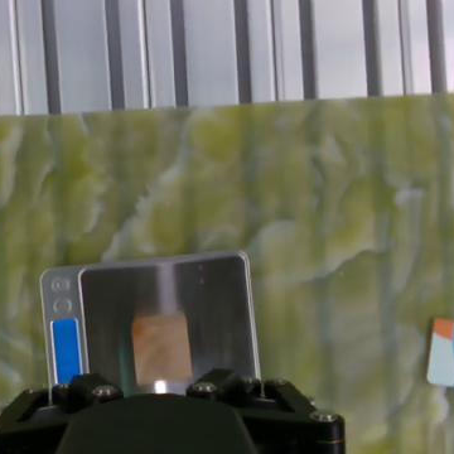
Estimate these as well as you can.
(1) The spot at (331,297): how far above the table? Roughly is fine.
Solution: 0.00 m
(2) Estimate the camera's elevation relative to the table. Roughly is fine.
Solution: 0.36 m
